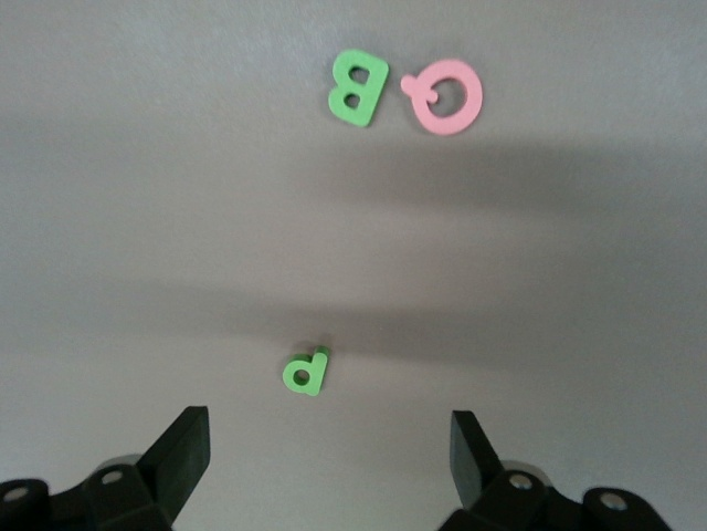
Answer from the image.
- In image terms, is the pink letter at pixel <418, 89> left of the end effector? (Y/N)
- N
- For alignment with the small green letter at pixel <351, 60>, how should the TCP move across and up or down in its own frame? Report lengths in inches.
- Move the gripper 0.3 inches right and 6.1 inches up.
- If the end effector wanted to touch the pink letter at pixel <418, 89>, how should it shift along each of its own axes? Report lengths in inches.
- The hand-frame displacement from the fingertips to the pink letter at pixel <418, 89> is 1.5 inches right, 5.6 inches up and 1.8 inches forward.
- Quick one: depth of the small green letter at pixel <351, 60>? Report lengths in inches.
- Roughly 7.7 inches from the viewpoint.
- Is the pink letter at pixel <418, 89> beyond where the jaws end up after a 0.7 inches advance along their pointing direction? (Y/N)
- Y
